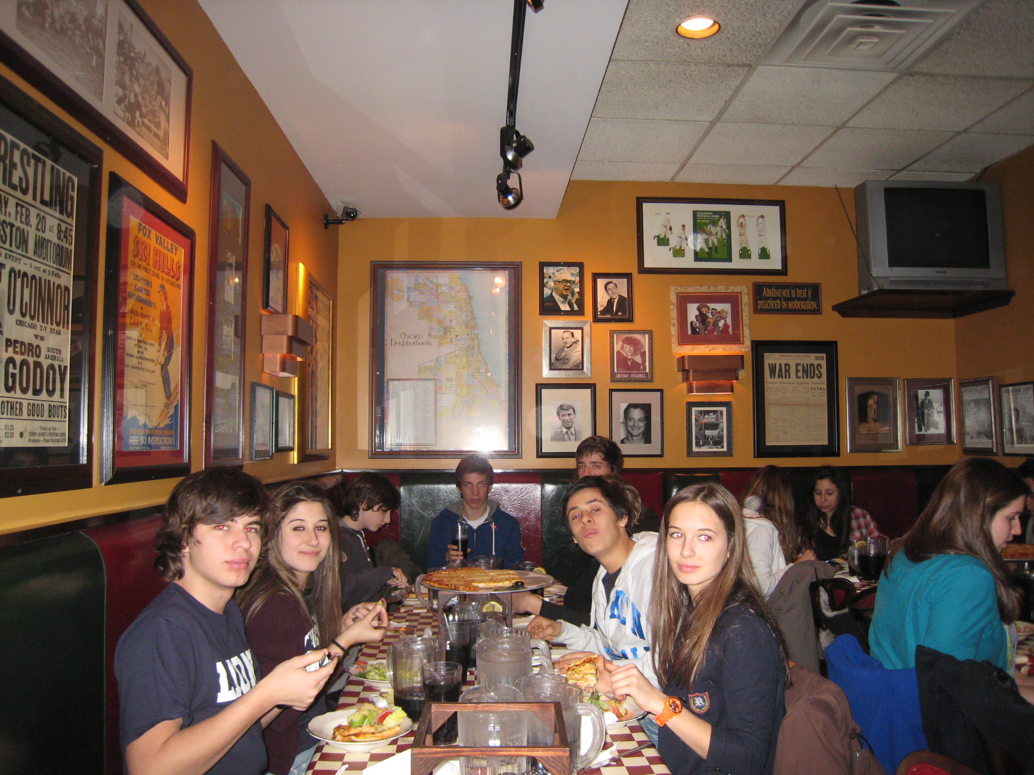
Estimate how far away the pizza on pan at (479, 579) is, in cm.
252.1
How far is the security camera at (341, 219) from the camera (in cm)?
474.6
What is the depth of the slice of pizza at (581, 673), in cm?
172.6
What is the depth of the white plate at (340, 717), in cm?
148.1
